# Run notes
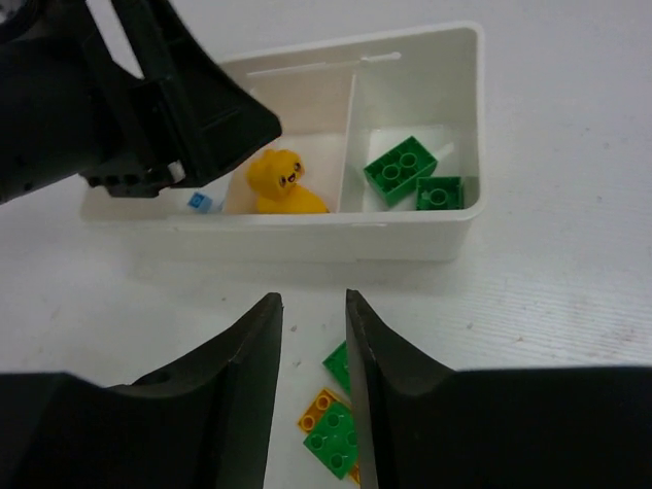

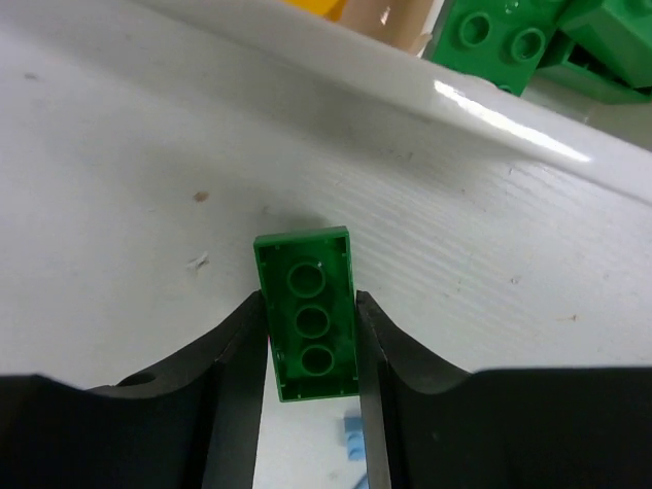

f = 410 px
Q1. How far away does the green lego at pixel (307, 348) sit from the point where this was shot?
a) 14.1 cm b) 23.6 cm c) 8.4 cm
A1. a)

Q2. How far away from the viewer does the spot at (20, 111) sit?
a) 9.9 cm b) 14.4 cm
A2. b)

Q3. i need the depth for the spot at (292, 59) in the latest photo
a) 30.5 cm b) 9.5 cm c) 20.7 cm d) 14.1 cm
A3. d)

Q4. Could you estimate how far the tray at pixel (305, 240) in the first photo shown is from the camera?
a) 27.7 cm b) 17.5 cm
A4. a)

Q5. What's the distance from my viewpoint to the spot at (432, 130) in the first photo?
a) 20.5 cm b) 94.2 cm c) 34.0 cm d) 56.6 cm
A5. c)

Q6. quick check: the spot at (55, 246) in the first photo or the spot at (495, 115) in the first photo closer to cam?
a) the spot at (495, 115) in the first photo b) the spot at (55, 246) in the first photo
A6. a)

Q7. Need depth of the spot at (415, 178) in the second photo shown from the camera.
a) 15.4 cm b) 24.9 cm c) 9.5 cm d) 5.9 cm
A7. a)

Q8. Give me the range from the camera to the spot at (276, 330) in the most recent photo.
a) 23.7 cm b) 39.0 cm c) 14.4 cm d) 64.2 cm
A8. c)

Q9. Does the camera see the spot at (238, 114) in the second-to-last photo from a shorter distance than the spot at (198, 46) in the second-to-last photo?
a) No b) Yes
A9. a)

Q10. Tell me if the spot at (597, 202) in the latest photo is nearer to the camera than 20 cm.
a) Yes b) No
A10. a)

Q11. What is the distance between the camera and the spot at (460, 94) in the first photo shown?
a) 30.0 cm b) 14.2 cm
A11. a)

